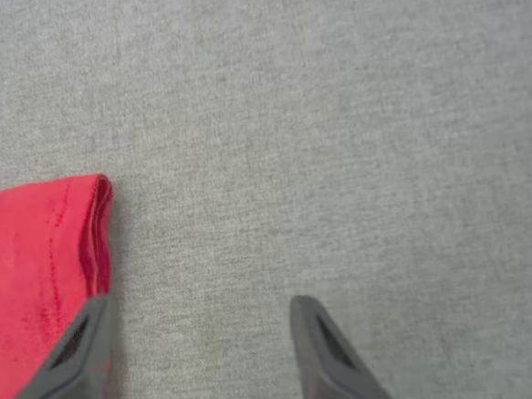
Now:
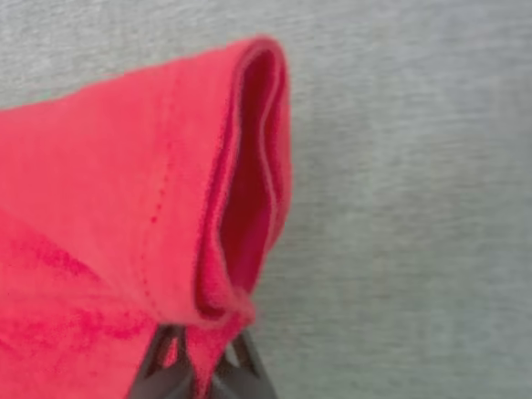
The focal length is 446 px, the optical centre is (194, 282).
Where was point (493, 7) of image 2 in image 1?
[370, 85]
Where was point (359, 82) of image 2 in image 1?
[280, 139]
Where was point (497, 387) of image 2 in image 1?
[412, 364]
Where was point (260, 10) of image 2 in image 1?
[204, 92]
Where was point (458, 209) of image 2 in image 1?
[362, 225]
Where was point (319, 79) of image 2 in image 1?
[251, 138]
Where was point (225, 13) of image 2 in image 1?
[179, 94]
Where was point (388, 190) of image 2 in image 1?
[308, 215]
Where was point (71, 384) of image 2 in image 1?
hidden
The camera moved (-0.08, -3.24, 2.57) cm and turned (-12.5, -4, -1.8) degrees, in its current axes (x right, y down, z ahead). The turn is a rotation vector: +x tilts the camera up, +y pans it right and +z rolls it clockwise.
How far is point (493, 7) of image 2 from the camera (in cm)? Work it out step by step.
Same point in image 1: (370, 85)
Lens distortion: too large to triangulate
Estimated depth ≈ 12.1 cm
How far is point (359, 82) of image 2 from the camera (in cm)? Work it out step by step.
Same point in image 1: (280, 139)
Lens distortion: small
Corrected for the turn = (280, 139) rotated by (12.5, 4, 1.8) degrees = (330, 22)
Parallax in y = 22 − 82 = -60 px
Pixels from centre = 22 − 282 = -260 px
Depth = (focal length × move down − pixels from centre × move ahead) / parallax = (446 × (-3.24) − (-260) × 2.57) / (-60) = (-1445.04 − (-668.2)) / (-60) = -776.84 / (-60) = 12.9 cm
